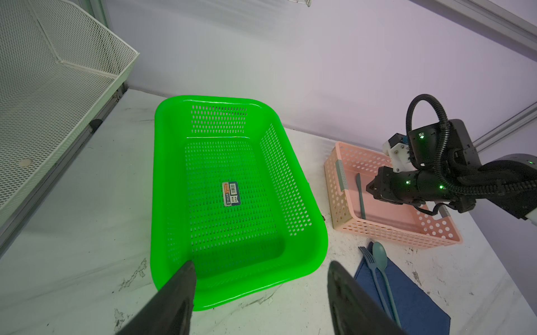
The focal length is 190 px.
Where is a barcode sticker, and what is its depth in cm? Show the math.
Pixel: (231, 193)
Opposite edges: (229, 182), (232, 206)
Size in the image = √((232 − 229)² + (206 − 182)²) = 24 px
Physical size ≈ 5.3 cm
Depth = focal length × physical size / size in the image = 190 × 5.3 / 24 = 42.0 cm
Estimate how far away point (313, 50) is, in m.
0.463
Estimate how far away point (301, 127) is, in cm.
64.1
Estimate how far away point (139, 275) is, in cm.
29.6
